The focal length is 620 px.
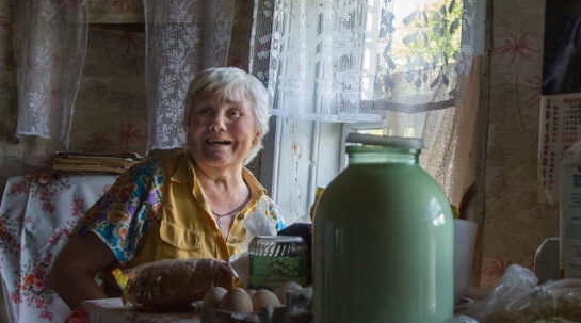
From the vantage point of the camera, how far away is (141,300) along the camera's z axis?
811 millimetres

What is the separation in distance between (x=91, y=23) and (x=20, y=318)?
1323 millimetres

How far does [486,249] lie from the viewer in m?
1.63

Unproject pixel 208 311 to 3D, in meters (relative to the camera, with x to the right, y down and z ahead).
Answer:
(-0.09, 0.17, 0.68)

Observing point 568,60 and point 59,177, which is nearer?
point 568,60

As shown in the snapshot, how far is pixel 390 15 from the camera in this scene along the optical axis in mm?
1723

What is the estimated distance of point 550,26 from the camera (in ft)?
4.90

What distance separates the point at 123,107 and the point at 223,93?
1.37m

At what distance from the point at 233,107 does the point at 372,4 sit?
1.62 feet

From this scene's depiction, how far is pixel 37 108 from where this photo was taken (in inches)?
104

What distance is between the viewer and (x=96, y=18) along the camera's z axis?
276 cm

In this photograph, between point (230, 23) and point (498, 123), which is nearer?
point (498, 123)

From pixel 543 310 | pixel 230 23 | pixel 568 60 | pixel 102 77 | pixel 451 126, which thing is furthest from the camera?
pixel 102 77

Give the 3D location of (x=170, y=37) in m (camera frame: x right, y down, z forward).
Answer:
(-0.47, -0.49, 2.45)

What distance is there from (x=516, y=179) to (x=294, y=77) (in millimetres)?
769

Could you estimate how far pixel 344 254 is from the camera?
533 mm

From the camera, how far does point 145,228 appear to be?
1582mm

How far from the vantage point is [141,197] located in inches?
63.1

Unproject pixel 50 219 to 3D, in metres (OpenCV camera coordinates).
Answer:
(-0.91, 0.22, 2.35)

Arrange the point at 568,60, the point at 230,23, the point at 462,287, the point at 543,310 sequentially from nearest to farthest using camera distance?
the point at 543,310
the point at 462,287
the point at 568,60
the point at 230,23

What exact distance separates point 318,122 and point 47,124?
120cm

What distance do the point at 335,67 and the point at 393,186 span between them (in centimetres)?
135

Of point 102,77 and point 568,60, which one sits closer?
point 568,60
